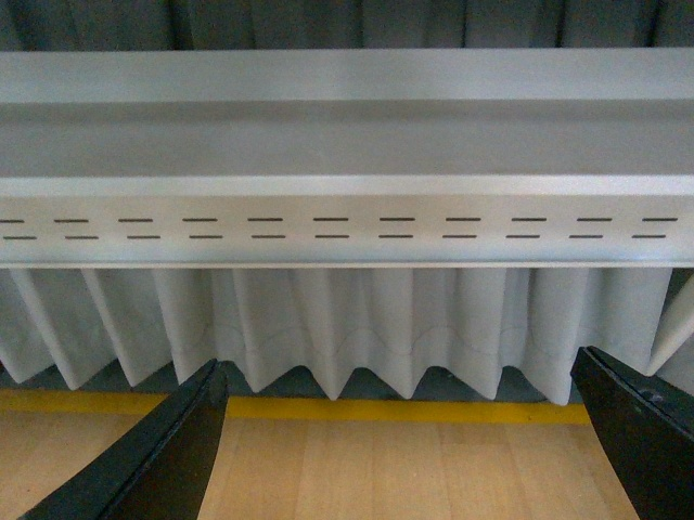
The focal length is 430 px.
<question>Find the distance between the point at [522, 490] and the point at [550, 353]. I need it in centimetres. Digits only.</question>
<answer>22.6</answer>
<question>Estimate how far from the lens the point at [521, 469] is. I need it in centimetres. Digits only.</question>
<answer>70.8</answer>
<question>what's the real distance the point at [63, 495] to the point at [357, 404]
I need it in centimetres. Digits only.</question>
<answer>77.0</answer>
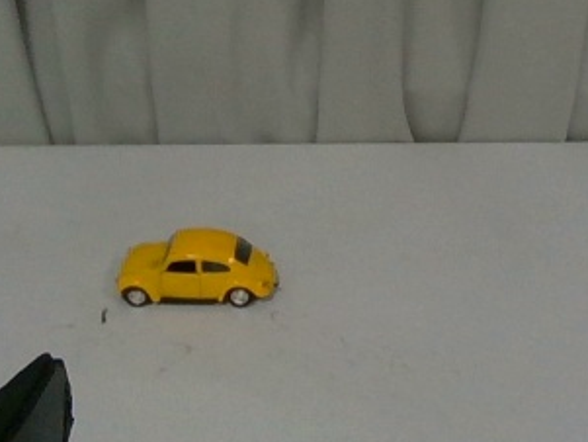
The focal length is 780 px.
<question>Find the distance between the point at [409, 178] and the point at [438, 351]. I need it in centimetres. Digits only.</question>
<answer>22.2</answer>
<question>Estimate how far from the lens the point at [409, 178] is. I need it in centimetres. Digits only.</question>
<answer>67.8</answer>
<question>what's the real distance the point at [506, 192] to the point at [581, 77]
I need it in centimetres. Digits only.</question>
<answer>11.3</answer>
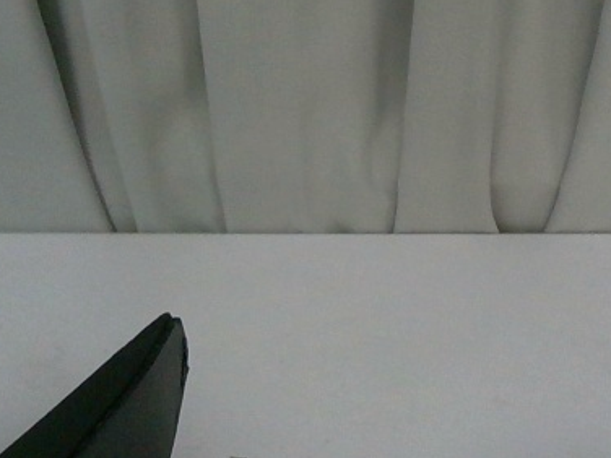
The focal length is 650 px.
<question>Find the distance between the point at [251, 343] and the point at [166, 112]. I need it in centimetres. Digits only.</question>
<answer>18.3</answer>
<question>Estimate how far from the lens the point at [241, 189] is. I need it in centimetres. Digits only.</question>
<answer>53.3</answer>
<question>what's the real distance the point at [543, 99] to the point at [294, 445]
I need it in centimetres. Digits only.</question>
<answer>29.3</answer>
